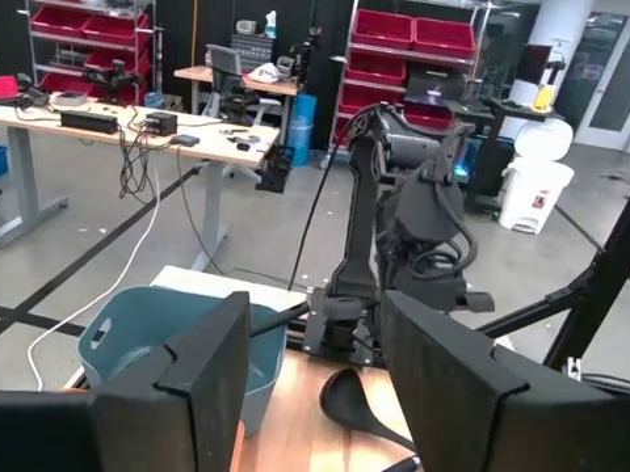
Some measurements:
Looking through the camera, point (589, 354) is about 2.4 meters away.
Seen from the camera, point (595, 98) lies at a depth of 5.3 meters.
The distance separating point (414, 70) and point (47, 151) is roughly 3.6 meters.
